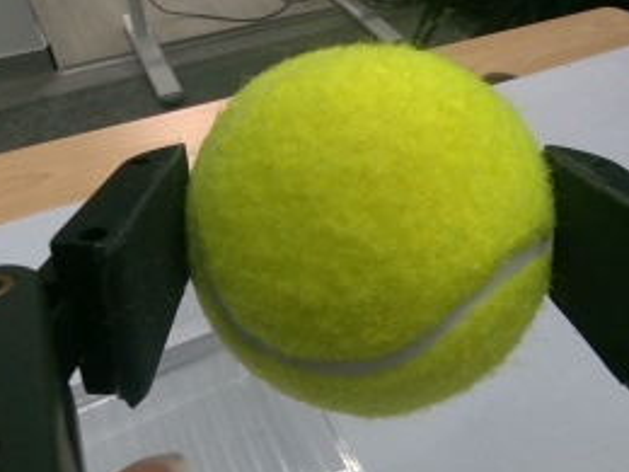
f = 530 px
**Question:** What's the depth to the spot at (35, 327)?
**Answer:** 2.5 in.

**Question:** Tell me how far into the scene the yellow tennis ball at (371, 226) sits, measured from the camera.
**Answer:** Maybe 2.5 in.

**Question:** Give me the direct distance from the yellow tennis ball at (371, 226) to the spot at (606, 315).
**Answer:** Just about 1.7 in.

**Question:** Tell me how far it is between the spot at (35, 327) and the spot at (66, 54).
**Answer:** Roughly 76.2 in.

